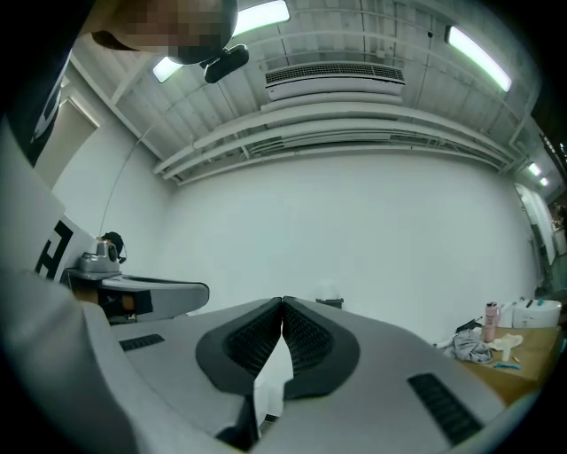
The z-distance from the camera to the point at <237, 125> is 1098 mm.
The actual distance between the point at <237, 125> and the roll located at <330, 289> is close to 1636 mm.
From the viewpoint of this photo, the point at <354, 158> is 1270 mm away.
The range from the camera to the roll located at <330, 289> is 830 mm.
Comparing the point at <291, 141> and the point at <277, 268>, the smaller distance from the camera belongs to the point at <277, 268>.
